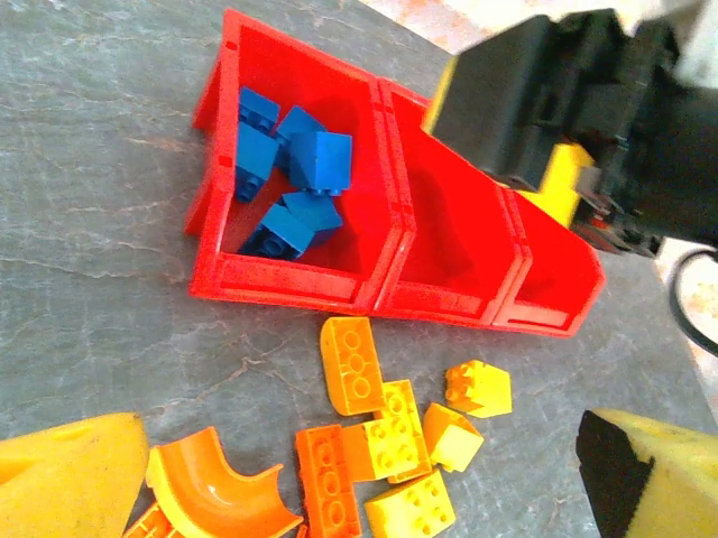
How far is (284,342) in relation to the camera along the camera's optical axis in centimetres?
29.4

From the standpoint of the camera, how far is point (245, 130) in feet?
1.00

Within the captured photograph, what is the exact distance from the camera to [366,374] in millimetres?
301

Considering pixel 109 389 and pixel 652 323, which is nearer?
pixel 109 389

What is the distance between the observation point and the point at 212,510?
0.21 metres

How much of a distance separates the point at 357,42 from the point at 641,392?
1.721 ft

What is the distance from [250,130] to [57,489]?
10.67 inches

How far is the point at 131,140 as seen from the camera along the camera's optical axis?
294mm

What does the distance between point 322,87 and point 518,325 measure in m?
0.26

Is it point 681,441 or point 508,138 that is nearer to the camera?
point 681,441

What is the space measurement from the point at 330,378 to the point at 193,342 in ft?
0.29

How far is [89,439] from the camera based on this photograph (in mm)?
79

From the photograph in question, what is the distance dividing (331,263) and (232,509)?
175 mm

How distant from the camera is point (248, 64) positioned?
308mm

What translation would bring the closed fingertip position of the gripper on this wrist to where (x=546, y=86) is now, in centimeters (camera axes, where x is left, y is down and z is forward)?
(-7.1, -10.3, 6.9)

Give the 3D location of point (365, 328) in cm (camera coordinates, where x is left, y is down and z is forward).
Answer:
(-0.8, 4.1, 30.8)

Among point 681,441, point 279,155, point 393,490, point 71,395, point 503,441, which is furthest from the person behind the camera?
point 503,441

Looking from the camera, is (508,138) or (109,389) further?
(109,389)

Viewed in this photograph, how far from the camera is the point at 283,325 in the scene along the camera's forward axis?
11.77 inches

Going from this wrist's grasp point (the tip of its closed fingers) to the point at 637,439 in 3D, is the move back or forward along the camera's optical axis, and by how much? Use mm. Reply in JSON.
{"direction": "back", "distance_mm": 21}

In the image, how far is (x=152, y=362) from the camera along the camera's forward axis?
0.805 ft

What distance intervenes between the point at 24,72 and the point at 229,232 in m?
0.16

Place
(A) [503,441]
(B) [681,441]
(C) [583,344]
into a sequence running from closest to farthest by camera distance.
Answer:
1. (B) [681,441]
2. (A) [503,441]
3. (C) [583,344]

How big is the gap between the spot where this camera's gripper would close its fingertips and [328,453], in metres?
0.19

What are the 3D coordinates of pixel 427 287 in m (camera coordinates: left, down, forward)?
(-0.055, 0.013, 0.324)

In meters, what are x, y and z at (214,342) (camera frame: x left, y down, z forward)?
(0.085, 0.044, 0.269)

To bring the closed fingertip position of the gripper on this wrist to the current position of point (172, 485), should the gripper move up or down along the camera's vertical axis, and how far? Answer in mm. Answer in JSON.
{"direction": "down", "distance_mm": 66}
